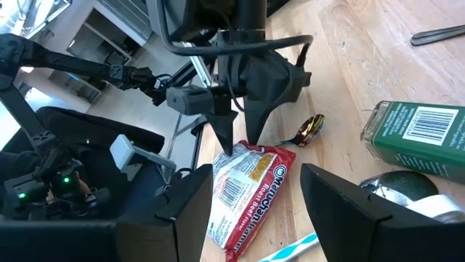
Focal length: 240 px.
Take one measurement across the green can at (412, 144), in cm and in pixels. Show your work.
Actual size: about 5.2 cm
Edge pixels: (411, 169), (416, 102)
Size in the image = sqrt((416 - 411)^2 + (169 - 102)^2) = 67 px
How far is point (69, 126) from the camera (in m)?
1.104
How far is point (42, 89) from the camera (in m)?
4.304
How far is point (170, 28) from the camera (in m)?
0.199
